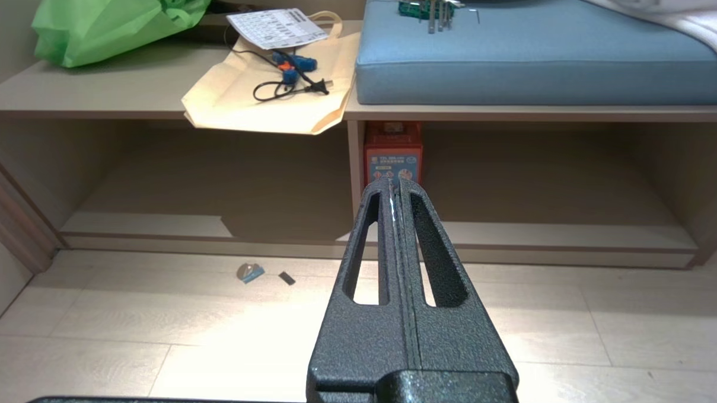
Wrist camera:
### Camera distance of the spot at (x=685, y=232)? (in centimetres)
90.1 centimetres

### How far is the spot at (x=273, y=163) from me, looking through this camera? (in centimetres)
114.8 centimetres

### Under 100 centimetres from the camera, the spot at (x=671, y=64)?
yes

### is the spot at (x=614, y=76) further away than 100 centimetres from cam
no

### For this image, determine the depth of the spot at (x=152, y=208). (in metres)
1.029 metres

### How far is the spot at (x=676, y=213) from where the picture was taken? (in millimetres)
934 millimetres

